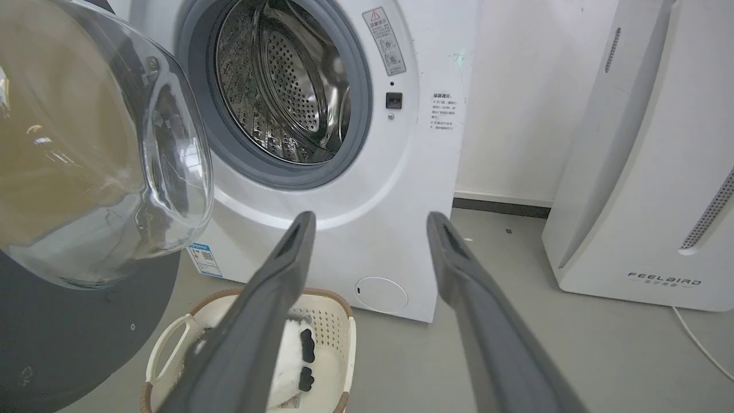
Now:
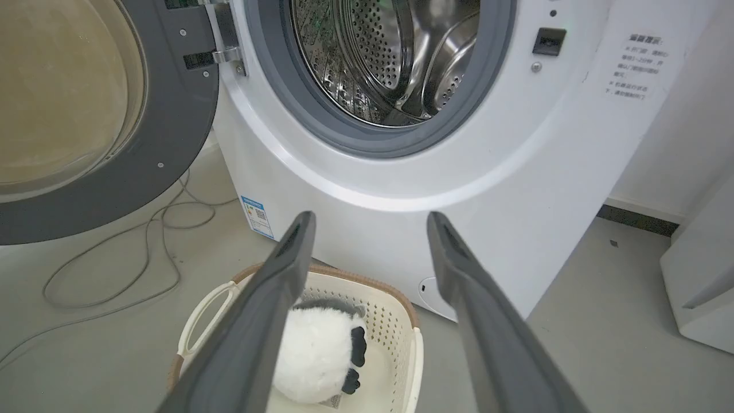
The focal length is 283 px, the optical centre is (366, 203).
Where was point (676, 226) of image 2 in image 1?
[549, 209]
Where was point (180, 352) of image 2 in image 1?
[148, 380]
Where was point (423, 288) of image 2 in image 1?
[358, 290]
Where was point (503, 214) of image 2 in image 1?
[396, 217]
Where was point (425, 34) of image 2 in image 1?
[333, 88]
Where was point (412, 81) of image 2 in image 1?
[330, 123]
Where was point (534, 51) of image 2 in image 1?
[387, 107]
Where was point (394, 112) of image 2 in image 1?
[318, 150]
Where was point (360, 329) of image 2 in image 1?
[307, 331]
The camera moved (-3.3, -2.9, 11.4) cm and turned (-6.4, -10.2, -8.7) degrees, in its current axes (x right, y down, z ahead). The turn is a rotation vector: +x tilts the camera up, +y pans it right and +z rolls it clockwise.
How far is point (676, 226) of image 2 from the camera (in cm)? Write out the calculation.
Same point in image 1: (549, 209)
Lens distortion: too large to triangulate
Depth by eye ≈ 68.1 cm
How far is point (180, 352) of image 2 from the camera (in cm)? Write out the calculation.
Same point in image 1: (148, 380)
Lens distortion: too large to triangulate
Depth by eye ≈ 35.1 cm
